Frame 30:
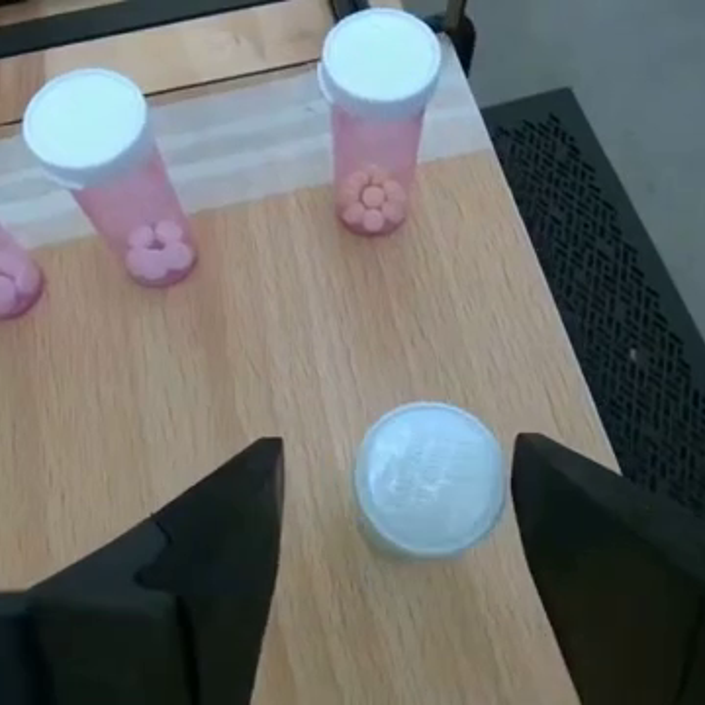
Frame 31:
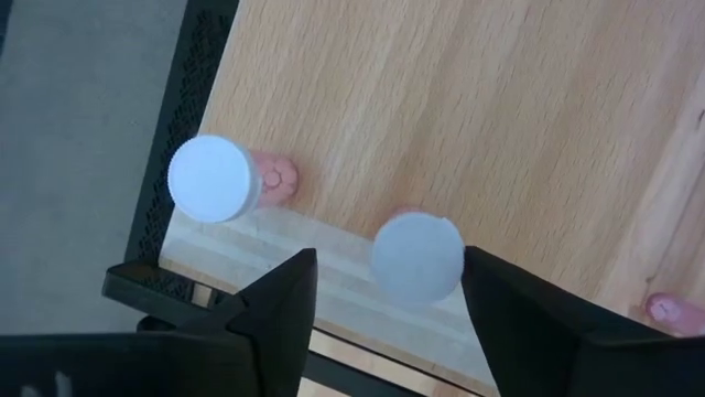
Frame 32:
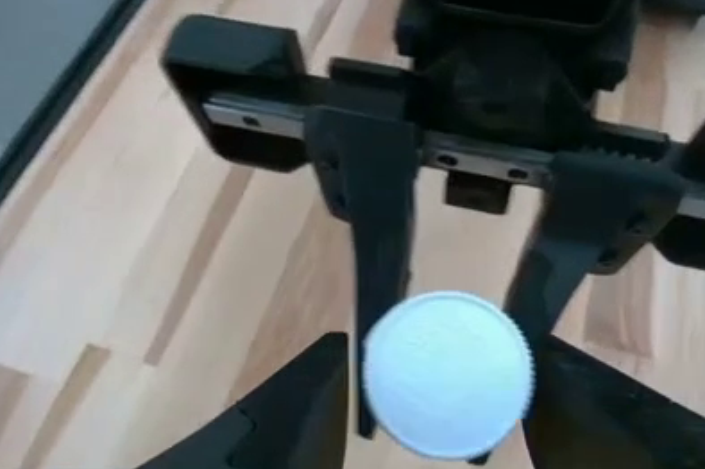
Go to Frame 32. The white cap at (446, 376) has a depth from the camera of 9.2 cm.
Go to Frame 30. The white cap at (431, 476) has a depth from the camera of 10.7 cm.
